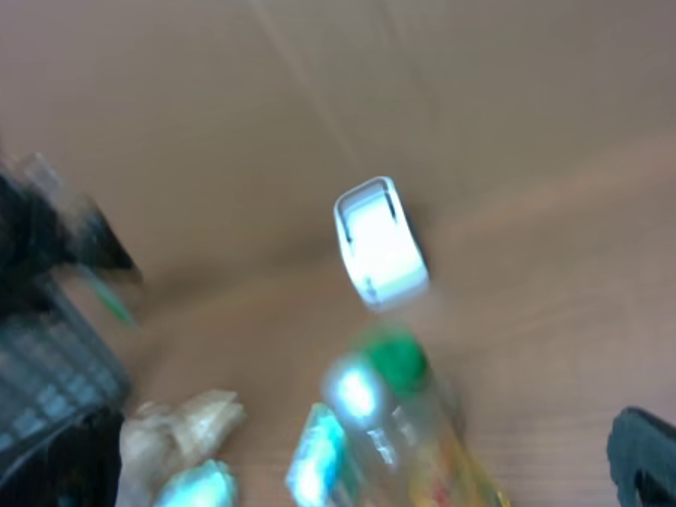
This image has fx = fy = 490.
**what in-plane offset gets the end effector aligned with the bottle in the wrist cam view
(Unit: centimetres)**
right by 2.4 cm / down by 13.7 cm

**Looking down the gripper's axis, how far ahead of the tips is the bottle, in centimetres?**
10.2 cm

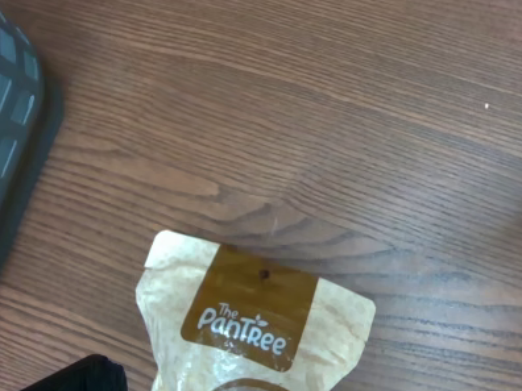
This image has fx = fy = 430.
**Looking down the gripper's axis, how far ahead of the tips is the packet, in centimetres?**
13.0 cm

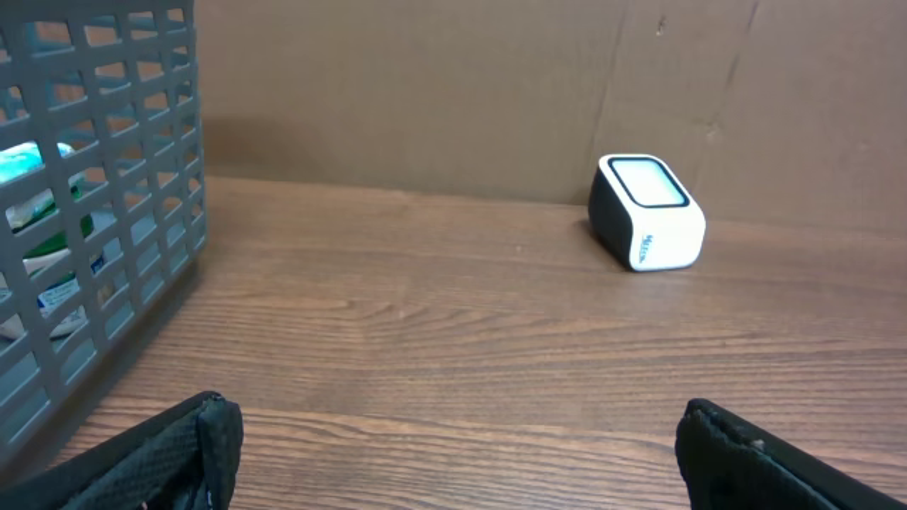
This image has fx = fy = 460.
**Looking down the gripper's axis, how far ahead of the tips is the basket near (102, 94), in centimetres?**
18.0 cm

